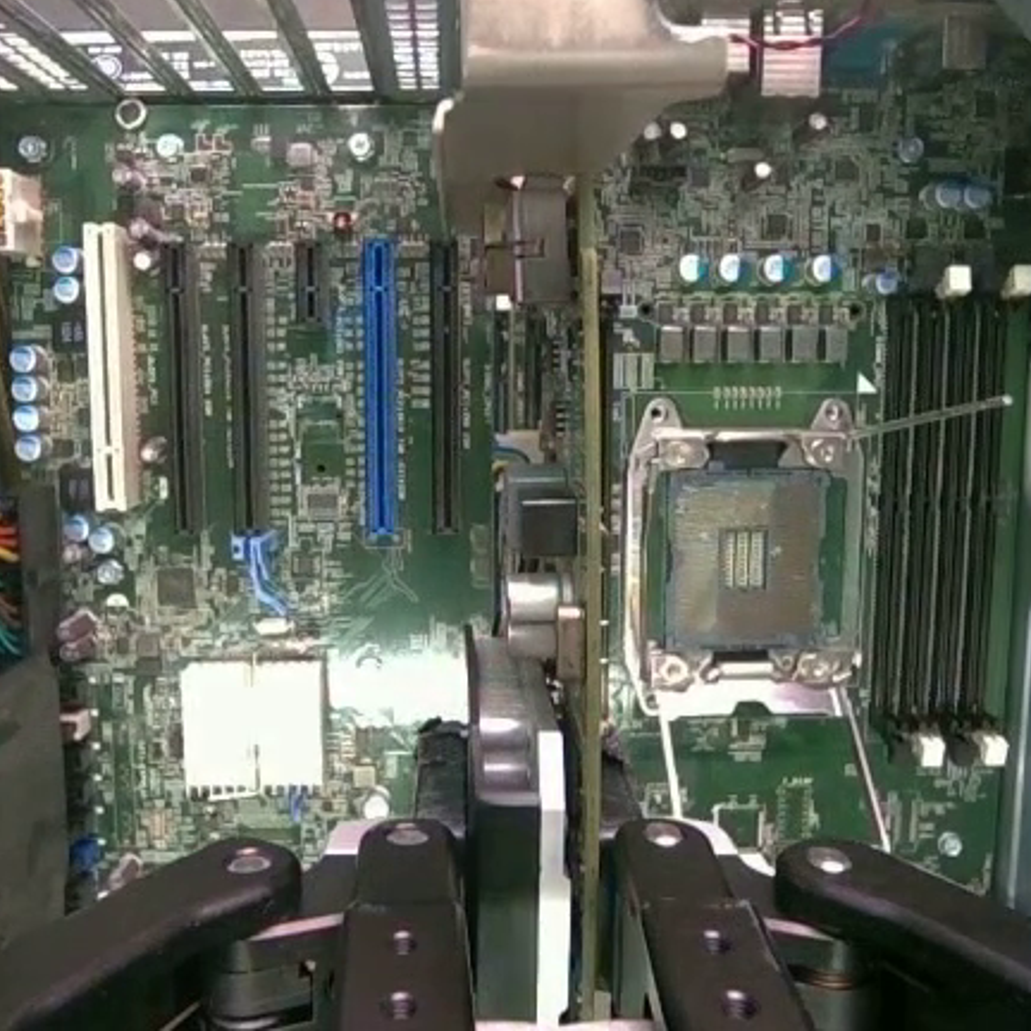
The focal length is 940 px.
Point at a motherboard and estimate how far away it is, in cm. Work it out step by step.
Position in the image: (275, 416)
Edges: (28, 469), (1019, 458)
Size in pixels = √((1019 - 28)² + (469 - 458)²) = 991 px
True size ≈ 31.6 cm
Distance = focal length × true size / size in pixels = 940 × 31.6 / 991 = 30.0 cm
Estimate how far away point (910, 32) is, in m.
0.275
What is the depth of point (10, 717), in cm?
25.2
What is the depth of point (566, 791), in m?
0.120
